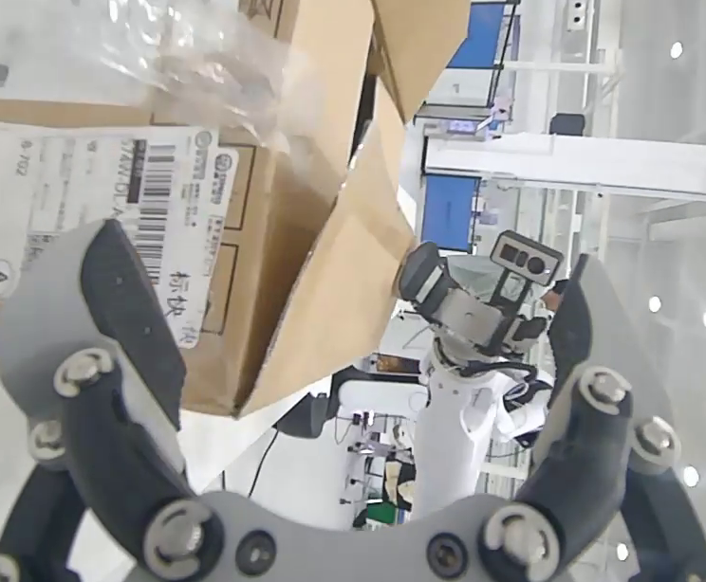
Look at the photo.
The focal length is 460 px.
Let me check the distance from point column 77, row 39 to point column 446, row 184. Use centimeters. 637.9
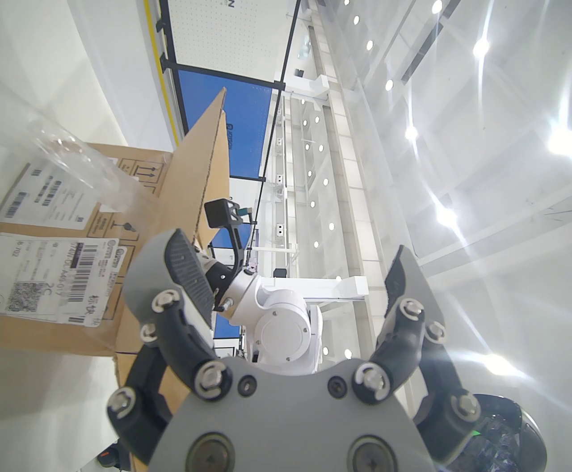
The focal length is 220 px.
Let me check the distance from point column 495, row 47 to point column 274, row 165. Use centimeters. 647.6
